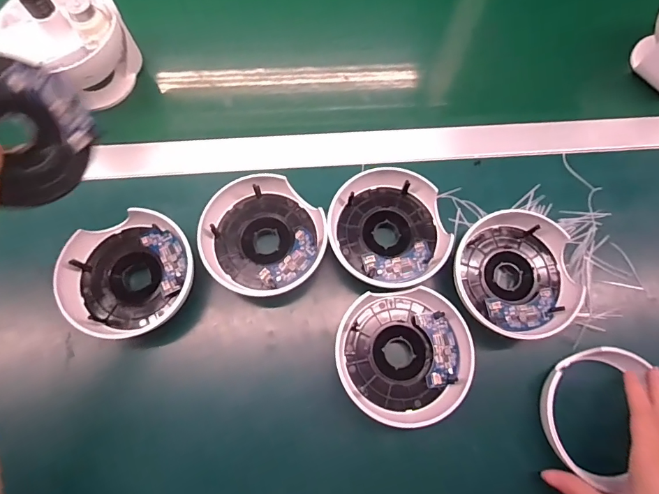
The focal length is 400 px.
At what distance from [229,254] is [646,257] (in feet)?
1.421

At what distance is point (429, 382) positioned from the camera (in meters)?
0.355

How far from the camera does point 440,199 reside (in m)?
0.435

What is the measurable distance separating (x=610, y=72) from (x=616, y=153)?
0.743 feet

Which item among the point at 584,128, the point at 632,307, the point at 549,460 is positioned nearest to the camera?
the point at 549,460

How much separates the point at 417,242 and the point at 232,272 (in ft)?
0.593

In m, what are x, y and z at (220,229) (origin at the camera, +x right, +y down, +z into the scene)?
(-0.107, -0.017, 0.396)

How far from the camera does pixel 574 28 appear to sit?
0.630 meters

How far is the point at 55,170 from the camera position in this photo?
12.21 inches

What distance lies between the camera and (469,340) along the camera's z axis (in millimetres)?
352

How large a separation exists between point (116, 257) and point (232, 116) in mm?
207

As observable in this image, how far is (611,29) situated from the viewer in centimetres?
58.0

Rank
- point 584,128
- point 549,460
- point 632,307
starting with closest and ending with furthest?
1. point 549,460
2. point 632,307
3. point 584,128

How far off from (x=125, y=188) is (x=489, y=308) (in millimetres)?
381

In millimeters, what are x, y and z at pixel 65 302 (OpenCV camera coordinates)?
(-233, 49, 357)

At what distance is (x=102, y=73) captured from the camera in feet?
1.367

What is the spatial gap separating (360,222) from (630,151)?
31.8 cm

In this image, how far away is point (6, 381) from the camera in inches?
14.36

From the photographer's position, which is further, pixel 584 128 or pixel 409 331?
pixel 584 128

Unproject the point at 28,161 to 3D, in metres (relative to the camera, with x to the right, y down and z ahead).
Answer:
(-0.219, -0.062, 0.294)

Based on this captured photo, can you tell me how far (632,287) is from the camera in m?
0.416

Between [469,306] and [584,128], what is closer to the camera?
[469,306]

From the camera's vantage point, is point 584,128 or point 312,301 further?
point 584,128
